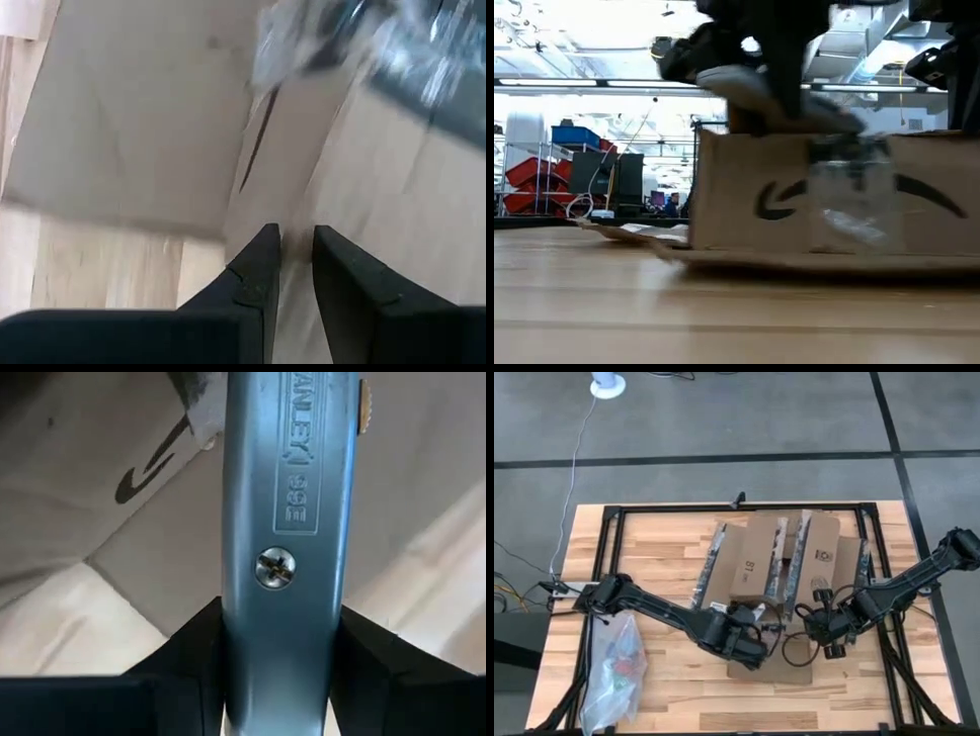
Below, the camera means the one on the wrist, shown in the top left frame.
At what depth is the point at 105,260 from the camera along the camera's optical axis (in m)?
0.206

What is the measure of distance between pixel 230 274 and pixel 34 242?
186 mm

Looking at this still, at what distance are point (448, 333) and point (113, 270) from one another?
201mm

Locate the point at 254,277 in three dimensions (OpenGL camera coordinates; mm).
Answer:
(3, -20, -69)

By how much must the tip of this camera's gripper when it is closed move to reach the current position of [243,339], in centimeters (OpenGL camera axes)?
(-1.8, 0.1, 7.2)

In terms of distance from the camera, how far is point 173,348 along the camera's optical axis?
0.036m

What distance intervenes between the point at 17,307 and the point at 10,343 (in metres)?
0.212

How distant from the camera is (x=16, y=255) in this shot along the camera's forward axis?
0.683 feet

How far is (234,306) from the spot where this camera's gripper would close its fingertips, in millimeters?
54

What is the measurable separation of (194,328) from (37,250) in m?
0.212

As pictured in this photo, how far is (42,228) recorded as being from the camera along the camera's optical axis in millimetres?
207

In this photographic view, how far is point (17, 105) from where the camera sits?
0.210m

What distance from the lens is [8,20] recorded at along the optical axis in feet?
0.690

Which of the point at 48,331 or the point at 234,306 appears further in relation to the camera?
the point at 234,306

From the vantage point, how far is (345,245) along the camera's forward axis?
0.085m

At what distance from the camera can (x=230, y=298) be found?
0.060 m

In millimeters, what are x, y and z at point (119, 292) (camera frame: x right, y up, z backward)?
(-75, -68, -207)

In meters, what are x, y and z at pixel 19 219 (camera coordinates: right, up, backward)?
(-0.135, -0.023, -0.208)

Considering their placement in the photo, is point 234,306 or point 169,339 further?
point 234,306

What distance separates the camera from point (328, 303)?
3.31 inches

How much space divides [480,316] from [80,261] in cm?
21.7
